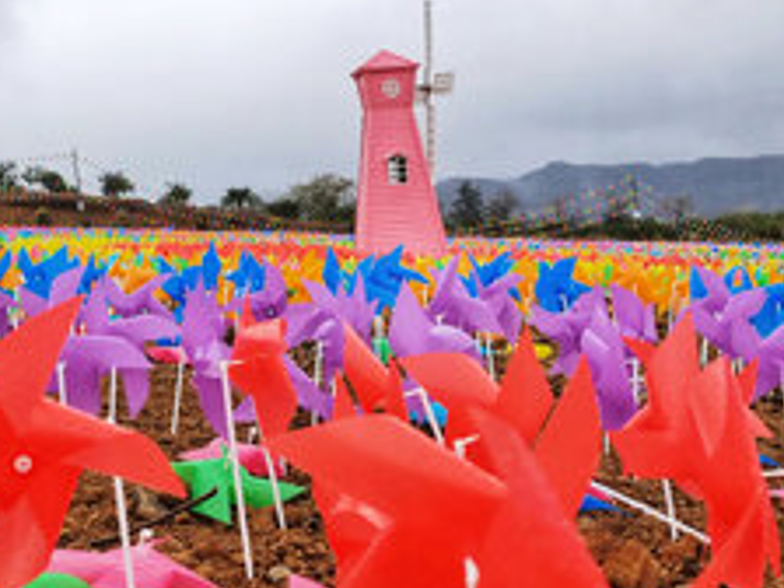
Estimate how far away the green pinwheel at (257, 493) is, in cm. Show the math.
Opposite edges: (179, 460), (288, 502)
Physical size ≈ 26.5 cm
Apparent size = √((288 - 179)² + (502 - 460)²) = 117 px
Focal length ≈ 1010 px
Distance = focal length · physical size / apparent size = 1010 · 26.5 / 117 = 228.8 cm
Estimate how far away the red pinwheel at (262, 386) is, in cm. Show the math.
Opposite edges: (251, 319), (271, 440)
Physical size ≈ 23.4 cm
Apparent size = √((271 - 251)² + (440 - 319)²) = 123 px
Distance = focal length · physical size / apparent size = 1010 · 23.4 / 123 = 192.1 cm
